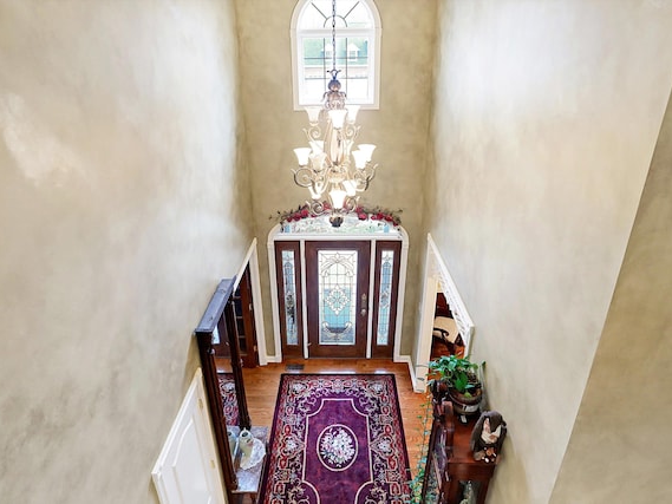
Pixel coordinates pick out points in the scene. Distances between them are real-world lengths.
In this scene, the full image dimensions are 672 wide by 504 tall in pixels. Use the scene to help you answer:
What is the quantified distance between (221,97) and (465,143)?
2307 mm

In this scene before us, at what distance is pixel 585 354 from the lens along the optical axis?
6.33ft

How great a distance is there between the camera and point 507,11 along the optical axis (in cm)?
281

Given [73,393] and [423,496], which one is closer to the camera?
[73,393]

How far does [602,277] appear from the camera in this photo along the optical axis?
5.87 ft

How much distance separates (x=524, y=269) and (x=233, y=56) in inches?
148

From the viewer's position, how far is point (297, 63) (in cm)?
509

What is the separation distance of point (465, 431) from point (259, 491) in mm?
2660

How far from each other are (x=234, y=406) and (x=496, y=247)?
3295 millimetres

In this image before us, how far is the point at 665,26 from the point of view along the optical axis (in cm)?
143

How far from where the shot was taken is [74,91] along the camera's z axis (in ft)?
6.38

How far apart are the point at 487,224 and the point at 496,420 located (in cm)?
130

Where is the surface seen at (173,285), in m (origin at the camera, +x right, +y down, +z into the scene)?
(-1.08, 0.22, 3.03)

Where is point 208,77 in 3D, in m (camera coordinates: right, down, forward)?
(-1.10, -1.50, 3.92)

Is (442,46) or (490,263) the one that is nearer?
(490,263)

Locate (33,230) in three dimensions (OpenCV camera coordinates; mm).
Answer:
(-1111, -78, 1674)

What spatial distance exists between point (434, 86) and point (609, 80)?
3490 mm

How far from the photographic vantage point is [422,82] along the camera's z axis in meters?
5.13

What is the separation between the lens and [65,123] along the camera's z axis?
1880 millimetres

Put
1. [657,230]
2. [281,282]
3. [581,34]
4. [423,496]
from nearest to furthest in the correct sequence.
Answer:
[657,230] → [581,34] → [423,496] → [281,282]

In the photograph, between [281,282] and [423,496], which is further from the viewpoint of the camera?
[281,282]

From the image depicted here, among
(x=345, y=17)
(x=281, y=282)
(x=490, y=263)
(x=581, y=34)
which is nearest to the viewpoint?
(x=581, y=34)

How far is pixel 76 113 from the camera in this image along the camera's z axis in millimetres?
1950
